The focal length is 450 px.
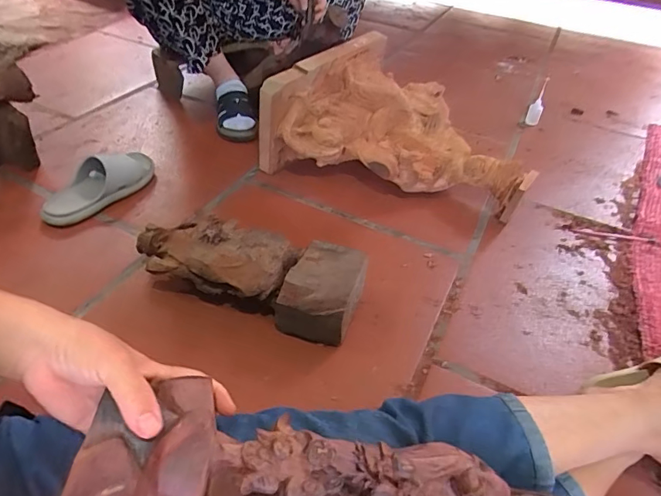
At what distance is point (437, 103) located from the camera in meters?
1.014

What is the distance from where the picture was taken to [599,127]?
1.242m

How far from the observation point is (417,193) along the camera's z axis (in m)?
0.972

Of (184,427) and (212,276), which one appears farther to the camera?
(212,276)

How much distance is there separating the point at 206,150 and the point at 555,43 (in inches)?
56.60

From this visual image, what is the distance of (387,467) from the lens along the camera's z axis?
0.327 metres

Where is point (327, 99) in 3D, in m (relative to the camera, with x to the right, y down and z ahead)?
(-0.007, -0.316, 0.953)

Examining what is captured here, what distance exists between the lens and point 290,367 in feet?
2.141

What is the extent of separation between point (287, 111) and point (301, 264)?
385 mm

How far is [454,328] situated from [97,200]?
70.8 cm

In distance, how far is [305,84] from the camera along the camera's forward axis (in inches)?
35.68

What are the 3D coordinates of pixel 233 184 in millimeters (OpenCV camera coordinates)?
(-218, -142, 1003)

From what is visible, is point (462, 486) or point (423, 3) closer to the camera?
point (462, 486)

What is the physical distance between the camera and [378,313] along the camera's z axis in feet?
2.442

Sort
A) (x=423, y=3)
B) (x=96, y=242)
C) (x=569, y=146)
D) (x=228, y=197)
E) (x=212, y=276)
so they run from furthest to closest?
(x=423, y=3) → (x=569, y=146) → (x=228, y=197) → (x=96, y=242) → (x=212, y=276)

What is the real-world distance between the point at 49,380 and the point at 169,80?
118.7 centimetres

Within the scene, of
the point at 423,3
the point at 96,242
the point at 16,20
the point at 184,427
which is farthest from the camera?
the point at 423,3

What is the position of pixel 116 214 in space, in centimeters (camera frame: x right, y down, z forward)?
(-42.1, -6.6, 87.9)

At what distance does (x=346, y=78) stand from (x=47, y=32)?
1.190m

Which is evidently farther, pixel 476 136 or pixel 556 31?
pixel 556 31

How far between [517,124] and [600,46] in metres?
0.815

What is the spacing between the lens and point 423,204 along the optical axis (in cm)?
97.0

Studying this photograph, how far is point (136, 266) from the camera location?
30.97 inches
